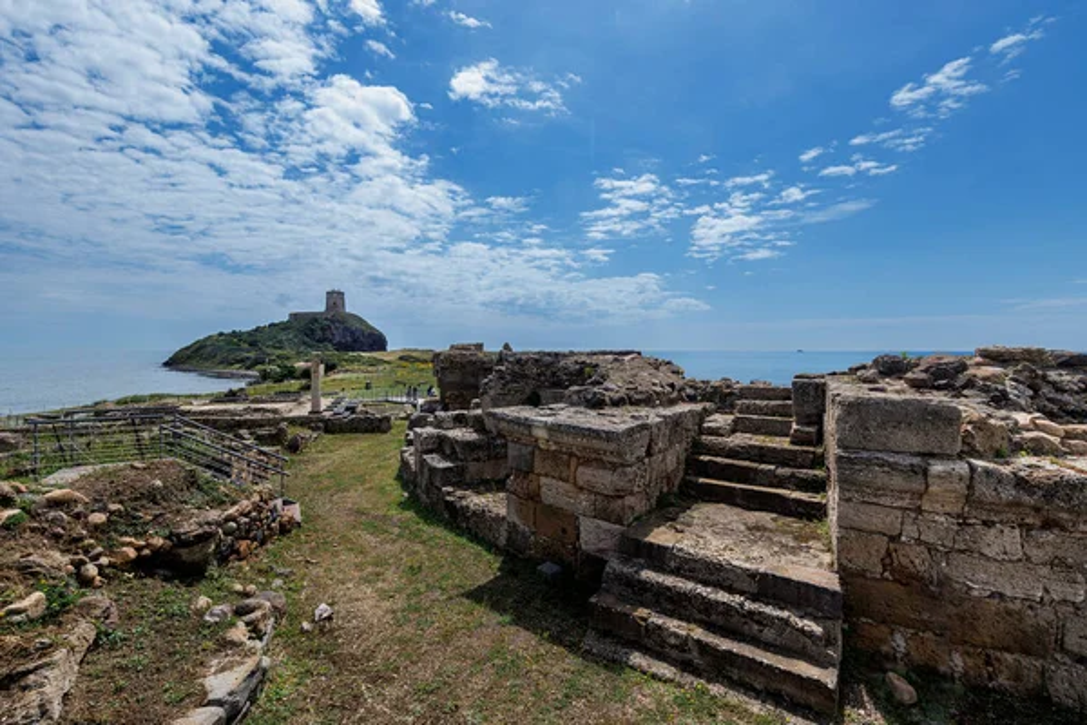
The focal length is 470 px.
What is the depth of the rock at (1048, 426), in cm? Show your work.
Edge pixels: (1031, 420), (1064, 434)
Physical size ≈ 31.0 cm
Size in the image = √((1064 − 1031)² + (434 − 420)²) = 36 px
Distance from the camera = focal length × physical size ÷ size in the image = 470 × 31.0 ÷ 36 = 404.7 cm
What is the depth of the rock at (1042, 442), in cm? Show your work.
Edge pixels: (1014, 441), (1060, 441)
Physical size ≈ 36.6 cm
Size in the image = 1060 − 1014 = 46 px
Distance from the camera = focal length × physical size ÷ size in the image = 470 × 36.6 ÷ 46 = 374.0 cm
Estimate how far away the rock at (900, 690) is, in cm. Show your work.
Edge pixels: (890, 671), (909, 706)
Physical size ≈ 29.4 cm
Size in the image = √((909 − 890)² + (706 − 671)²) = 40 px
Distance from the camera = focal length × physical size ÷ size in the image = 470 × 29.4 ÷ 40 = 345.4 cm
